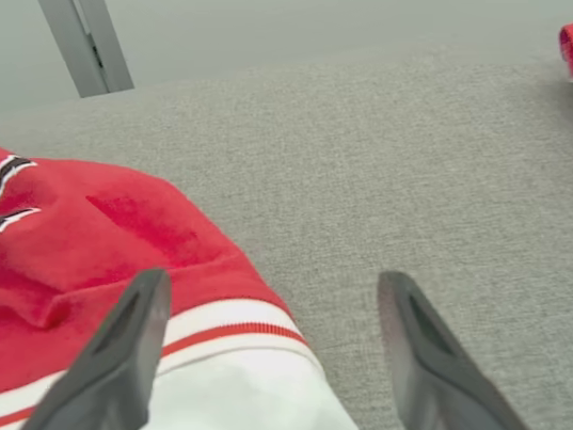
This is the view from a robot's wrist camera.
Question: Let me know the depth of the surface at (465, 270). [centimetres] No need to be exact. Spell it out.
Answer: twenty centimetres

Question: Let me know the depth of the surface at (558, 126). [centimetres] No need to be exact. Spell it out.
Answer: twenty-seven centimetres

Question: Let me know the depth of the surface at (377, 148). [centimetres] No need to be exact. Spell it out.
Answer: twenty-seven centimetres

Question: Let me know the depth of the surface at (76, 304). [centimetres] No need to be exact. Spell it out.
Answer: eighteen centimetres

